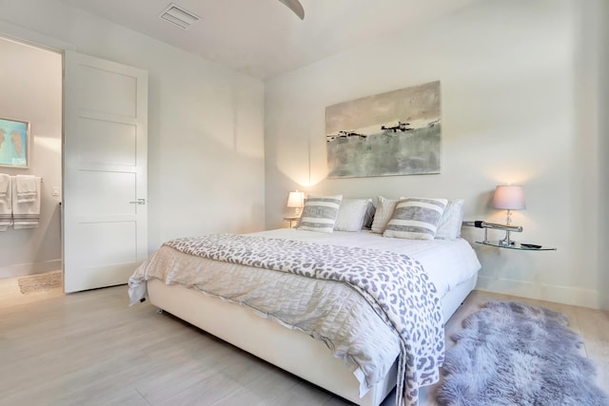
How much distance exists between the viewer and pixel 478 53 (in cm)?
293

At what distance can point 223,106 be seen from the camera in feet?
14.0

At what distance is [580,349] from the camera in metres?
1.75

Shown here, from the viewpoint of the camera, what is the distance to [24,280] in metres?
3.41

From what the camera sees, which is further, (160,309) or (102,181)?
(102,181)

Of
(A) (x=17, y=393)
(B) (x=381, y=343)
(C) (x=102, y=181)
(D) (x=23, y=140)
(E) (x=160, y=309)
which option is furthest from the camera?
(D) (x=23, y=140)

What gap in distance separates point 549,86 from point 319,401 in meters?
3.16

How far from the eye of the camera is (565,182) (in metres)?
2.54

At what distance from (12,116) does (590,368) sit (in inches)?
233

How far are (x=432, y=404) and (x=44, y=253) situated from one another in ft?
15.6

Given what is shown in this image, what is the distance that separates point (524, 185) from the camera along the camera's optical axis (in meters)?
2.72

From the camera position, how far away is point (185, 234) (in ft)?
12.6

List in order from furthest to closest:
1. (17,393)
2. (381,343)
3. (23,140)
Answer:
(23,140) → (17,393) → (381,343)

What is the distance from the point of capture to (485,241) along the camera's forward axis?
2.81 metres

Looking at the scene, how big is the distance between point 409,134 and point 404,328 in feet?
8.51

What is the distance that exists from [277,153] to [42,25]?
294 cm

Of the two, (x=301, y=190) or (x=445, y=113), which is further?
(x=301, y=190)

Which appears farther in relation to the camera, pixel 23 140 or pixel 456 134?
pixel 23 140

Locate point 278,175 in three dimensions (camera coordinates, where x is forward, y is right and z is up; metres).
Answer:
(4.66, -0.42, 0.44)

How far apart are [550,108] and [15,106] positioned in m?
5.96

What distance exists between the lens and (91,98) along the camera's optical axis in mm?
2980

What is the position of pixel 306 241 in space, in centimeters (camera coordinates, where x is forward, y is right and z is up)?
(238, 2, -31)

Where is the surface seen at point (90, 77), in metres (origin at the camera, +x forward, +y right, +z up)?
(2.96, -2.17, 1.28)
